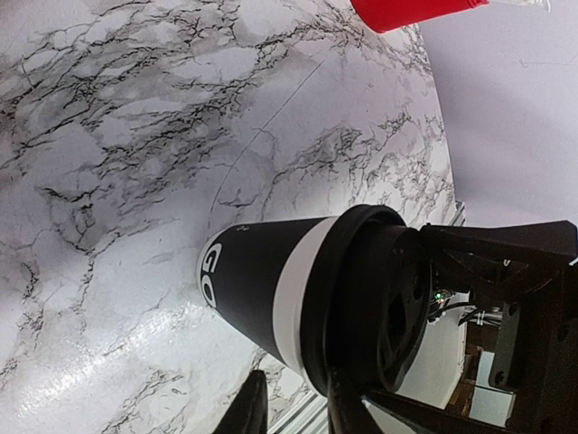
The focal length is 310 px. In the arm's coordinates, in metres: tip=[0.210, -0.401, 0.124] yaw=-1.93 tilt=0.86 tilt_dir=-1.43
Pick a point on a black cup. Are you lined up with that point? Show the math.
Black cup: pixel (330, 291)
Where the gripper would land, going straight down: (167, 303)
Error right in the image ~ 0.010 m
Error up in the image ~ 0.031 m
Image right, in the arm's axes = (cos(yaw), sin(yaw)) = (cos(-1.93), sin(-1.93)) = (-0.352, -0.936)
Image up, in the arm's axes = (-sin(yaw), cos(yaw)) = (0.936, -0.352)
Move = error right * image right + error up * image up = 0.010 * (-0.352, -0.936) + 0.031 * (0.936, -0.352) = (0.025, -0.020) m
New position = tip + move = (0.210, -0.401) + (0.025, -0.020) = (0.235, -0.421) m
Length of the move = sqrt(0.025**2 + (-0.020)**2) = 0.032 m
Lined up (within 0.02 m)? 0.032 >= 0.02, so no
